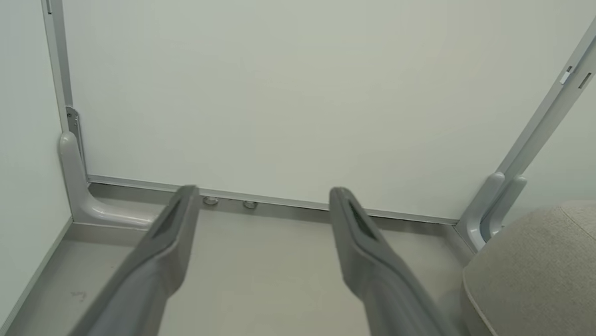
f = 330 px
In this photo, of the surface at (266, 55) and the surface at (20, 255), the more distant one is the surface at (266, 55).
The camera sees the surface at (91, 252) at a depth of 60 cm.
Of the surface at (582, 87) and the surface at (20, 2), the one farther from the camera is the surface at (582, 87).
From the viewpoint of this photo, the surface at (186, 13) is 53 cm away.
The distance between the lens and the surface at (577, 283) is 47 cm.
The distance of the surface at (266, 55) from the surface at (20, 255) is about 50 cm.
A string stretched from the surface at (20, 2) to the surface at (186, 13) would measure 25 cm.
